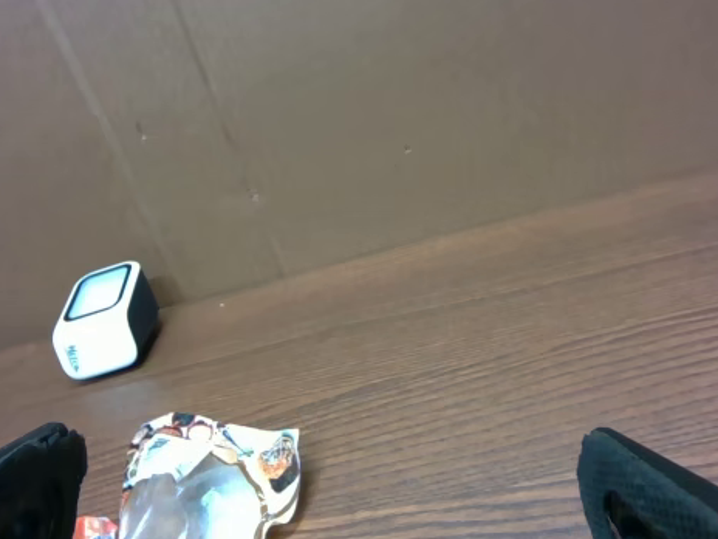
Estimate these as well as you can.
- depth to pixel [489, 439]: 33.0 centimetres
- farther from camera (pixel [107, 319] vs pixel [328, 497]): Pixel [107, 319]
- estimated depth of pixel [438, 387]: 38.6 centimetres
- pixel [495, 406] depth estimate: 35.3 centimetres
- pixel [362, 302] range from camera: 54.0 centimetres
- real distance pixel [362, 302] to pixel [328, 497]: 24.5 centimetres
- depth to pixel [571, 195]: 60.3 centimetres
